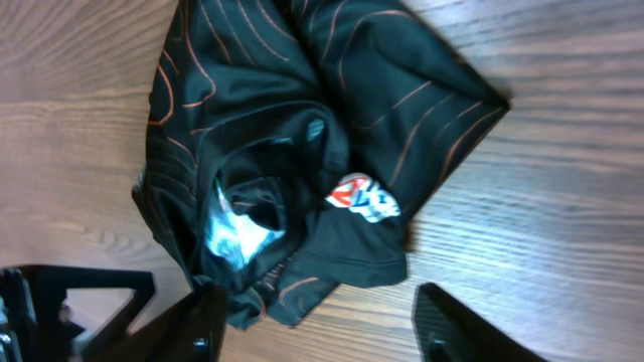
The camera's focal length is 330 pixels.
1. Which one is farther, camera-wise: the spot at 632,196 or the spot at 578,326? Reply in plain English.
I'd go with the spot at 578,326.
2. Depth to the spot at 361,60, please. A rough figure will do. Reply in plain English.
15 cm from the camera.
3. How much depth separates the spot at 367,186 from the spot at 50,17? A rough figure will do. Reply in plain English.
Around 11 cm deeper.
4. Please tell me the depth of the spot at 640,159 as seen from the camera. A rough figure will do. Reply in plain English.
13 cm.
